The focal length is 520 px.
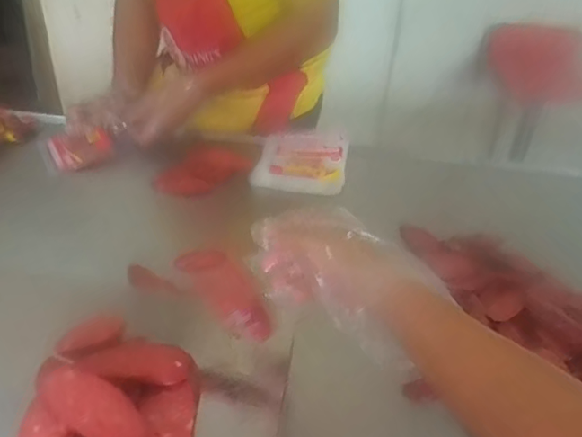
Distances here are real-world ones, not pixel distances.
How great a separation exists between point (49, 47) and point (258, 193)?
6.255ft

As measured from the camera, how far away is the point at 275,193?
918mm

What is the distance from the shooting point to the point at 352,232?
40.7cm

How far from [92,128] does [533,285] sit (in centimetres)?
83.2

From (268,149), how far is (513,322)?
57.7 centimetres

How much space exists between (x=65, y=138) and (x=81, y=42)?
1521mm

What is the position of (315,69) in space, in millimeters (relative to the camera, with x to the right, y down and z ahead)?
(54, -330, 1149)

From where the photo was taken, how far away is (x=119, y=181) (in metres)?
0.906

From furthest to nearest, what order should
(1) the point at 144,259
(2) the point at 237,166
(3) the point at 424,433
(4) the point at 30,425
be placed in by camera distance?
1. (2) the point at 237,166
2. (1) the point at 144,259
3. (3) the point at 424,433
4. (4) the point at 30,425

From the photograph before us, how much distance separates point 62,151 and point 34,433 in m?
0.734

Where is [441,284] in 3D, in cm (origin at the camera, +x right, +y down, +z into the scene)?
(11.0, 4.8, 38.2)

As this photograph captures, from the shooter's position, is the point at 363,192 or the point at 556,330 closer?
the point at 556,330

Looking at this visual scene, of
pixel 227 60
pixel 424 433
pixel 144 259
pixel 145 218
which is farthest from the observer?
pixel 227 60

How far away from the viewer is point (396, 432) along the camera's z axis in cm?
49.5

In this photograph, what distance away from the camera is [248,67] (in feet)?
3.494

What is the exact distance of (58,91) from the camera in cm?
241.9

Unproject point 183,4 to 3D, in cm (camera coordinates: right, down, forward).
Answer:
(-20.9, -41.5, 99.7)

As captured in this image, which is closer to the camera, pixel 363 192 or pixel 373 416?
pixel 373 416

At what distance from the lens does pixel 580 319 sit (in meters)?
0.653

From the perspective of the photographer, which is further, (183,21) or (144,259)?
(183,21)

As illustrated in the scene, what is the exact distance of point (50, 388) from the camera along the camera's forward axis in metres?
0.386

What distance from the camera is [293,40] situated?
101.6 cm

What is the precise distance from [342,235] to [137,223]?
0.500 m
